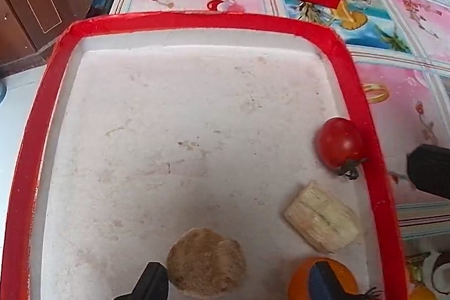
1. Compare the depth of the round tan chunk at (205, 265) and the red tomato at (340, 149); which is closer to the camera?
The round tan chunk.
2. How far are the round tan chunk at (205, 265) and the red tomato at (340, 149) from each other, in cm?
10.0 cm.
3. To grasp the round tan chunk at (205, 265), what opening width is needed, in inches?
1.3 in.
